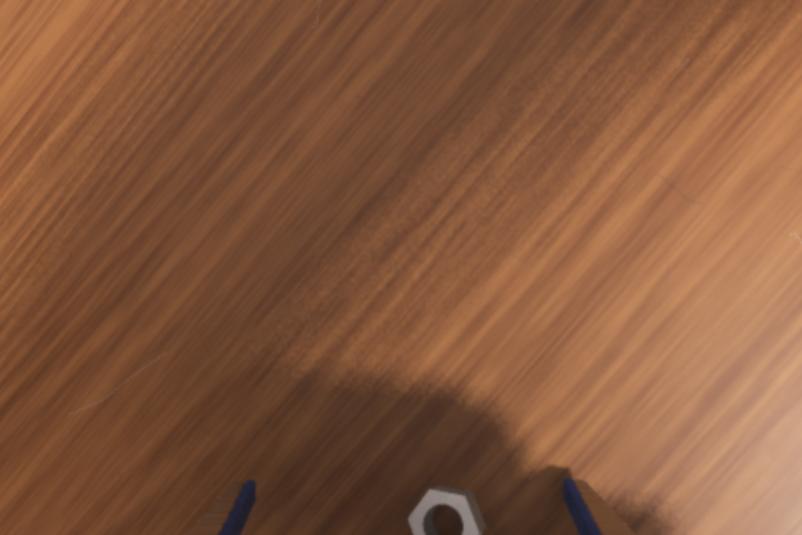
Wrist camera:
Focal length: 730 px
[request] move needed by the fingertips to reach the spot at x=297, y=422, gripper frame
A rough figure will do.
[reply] 0.03 metres left, 0.00 metres up, 0.03 metres forward
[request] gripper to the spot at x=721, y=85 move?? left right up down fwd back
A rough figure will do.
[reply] 0.06 metres right, 0.08 metres up, 0.02 metres forward
